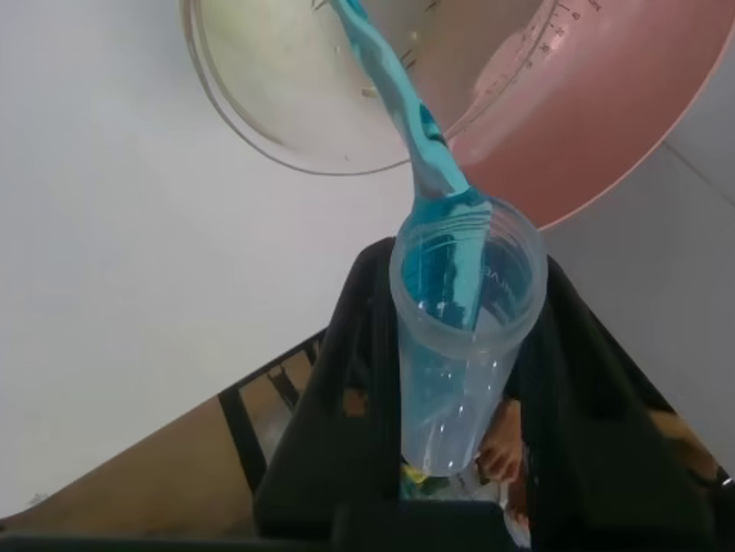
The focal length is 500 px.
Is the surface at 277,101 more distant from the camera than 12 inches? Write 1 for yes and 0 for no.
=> 0
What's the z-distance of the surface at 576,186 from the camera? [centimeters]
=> roughly 26.6 centimeters
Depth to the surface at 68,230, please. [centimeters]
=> roughly 22.6 centimeters
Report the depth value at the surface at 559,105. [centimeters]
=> roughly 26.6 centimeters
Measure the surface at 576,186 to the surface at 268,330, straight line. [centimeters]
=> roughly 23.1 centimeters
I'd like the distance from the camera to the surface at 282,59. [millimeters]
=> roughly 206 millimeters
